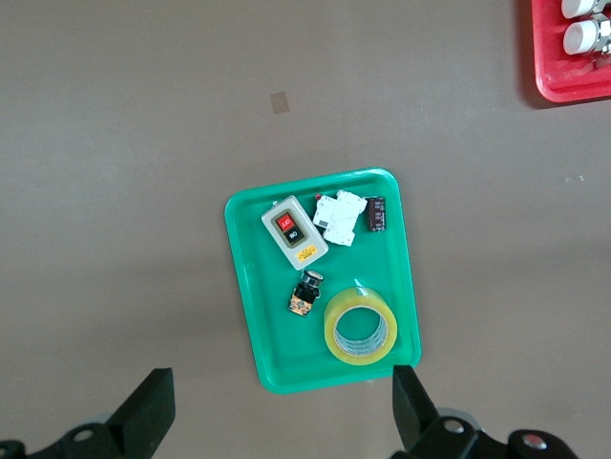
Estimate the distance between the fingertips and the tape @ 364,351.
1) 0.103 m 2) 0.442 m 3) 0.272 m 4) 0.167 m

2

